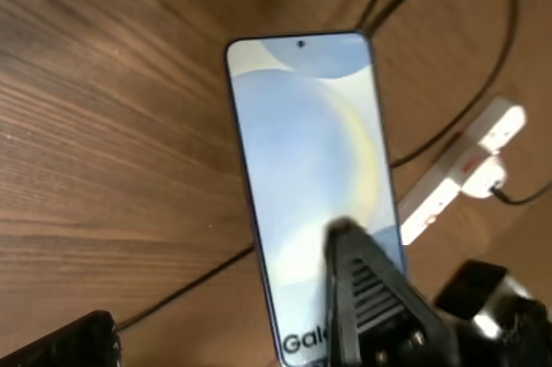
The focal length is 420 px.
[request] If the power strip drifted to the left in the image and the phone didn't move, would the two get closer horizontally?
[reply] yes
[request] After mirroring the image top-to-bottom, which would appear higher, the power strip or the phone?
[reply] the power strip
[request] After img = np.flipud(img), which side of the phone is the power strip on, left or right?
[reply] right
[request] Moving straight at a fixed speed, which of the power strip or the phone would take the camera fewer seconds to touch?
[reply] the phone
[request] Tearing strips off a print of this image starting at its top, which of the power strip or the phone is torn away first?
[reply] the phone
